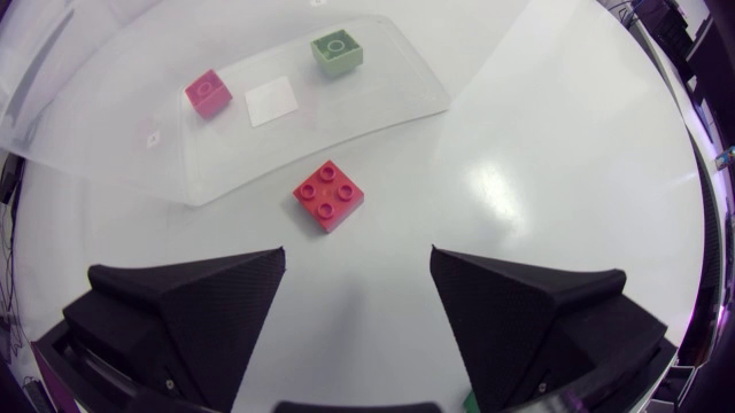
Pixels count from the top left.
Operator: Width of the red brick at (x=330, y=196) please. I need it in centimetres. A rough figure will do.
Robot: about 3 centimeters
Operator: I'd like to know which is nearer the camera: the pale green brick at (x=337, y=52) or the red brick at (x=330, y=196).
Robot: the red brick
